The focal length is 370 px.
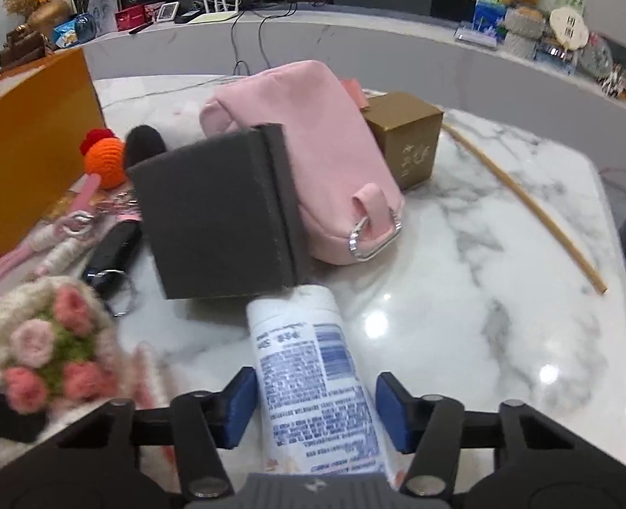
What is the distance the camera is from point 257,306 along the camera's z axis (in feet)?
0.542

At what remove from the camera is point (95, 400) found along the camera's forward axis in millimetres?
113

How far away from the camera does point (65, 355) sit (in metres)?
0.108

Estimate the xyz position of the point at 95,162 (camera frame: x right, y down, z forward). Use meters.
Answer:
(-0.175, -0.078, 0.257)

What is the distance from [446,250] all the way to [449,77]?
3.649ft

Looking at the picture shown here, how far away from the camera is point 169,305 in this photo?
0.652ft

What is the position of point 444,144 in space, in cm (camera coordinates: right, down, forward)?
(11.8, -10.2, 31.4)

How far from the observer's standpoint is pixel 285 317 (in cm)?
15.8

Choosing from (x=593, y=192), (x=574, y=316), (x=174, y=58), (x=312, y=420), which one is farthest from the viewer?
(x=174, y=58)

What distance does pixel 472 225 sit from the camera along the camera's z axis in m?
0.239

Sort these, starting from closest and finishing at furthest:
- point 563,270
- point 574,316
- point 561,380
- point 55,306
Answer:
point 55,306 < point 561,380 < point 574,316 < point 563,270

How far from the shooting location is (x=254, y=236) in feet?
0.512

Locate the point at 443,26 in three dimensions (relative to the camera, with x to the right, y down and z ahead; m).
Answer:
(0.494, -0.903, 1.185)

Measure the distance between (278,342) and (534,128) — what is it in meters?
1.284

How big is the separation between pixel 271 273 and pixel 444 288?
0.103 metres

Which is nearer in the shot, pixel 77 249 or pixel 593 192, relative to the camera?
pixel 77 249

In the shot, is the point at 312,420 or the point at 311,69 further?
the point at 311,69

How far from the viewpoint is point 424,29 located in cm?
111.1

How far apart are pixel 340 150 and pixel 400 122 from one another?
5.6cm

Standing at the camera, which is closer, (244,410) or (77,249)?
(244,410)

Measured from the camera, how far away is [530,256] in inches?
8.66

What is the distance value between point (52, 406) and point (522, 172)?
0.361m

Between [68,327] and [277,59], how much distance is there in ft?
4.613
